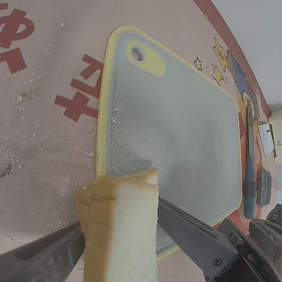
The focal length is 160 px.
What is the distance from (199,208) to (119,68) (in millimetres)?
154

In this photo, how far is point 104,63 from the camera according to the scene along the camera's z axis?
0.110m

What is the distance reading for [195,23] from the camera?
208 mm

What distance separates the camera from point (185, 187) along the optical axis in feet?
0.489

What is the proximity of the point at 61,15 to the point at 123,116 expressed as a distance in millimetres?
84

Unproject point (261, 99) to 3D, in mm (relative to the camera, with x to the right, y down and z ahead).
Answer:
(433, -156, 482)

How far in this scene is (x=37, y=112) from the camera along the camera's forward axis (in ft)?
0.274

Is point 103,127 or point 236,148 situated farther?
point 236,148

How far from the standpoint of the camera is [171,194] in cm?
13.7

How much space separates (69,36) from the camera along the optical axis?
96 mm

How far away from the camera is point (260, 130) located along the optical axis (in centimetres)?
38.4

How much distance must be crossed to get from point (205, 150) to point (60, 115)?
15.3 cm

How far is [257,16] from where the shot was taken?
0.874ft

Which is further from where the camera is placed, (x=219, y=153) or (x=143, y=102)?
(x=219, y=153)

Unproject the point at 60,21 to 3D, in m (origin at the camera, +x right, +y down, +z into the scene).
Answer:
(-0.057, -0.079, 0.091)

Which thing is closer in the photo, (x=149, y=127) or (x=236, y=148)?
(x=149, y=127)

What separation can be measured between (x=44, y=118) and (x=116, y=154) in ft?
0.161
